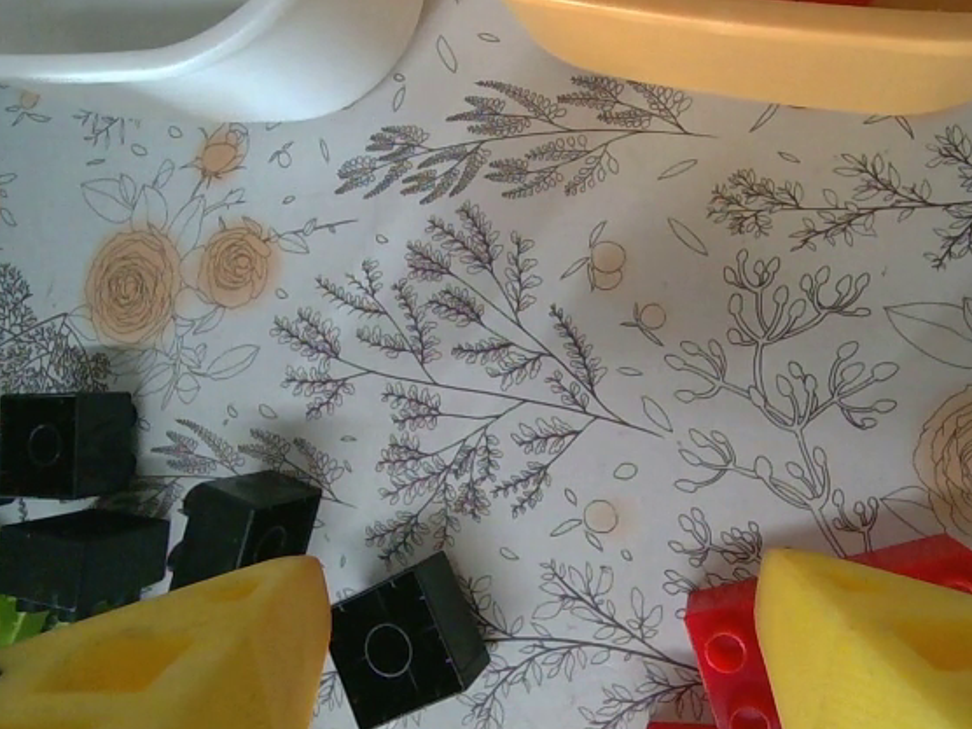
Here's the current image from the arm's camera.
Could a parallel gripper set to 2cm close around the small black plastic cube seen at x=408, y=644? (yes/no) No
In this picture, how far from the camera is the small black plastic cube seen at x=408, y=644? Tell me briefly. Looks like 16.9cm.
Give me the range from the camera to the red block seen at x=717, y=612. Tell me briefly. It's about 15.2cm away.
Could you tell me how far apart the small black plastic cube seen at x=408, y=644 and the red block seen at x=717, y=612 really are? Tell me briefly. 7.6cm
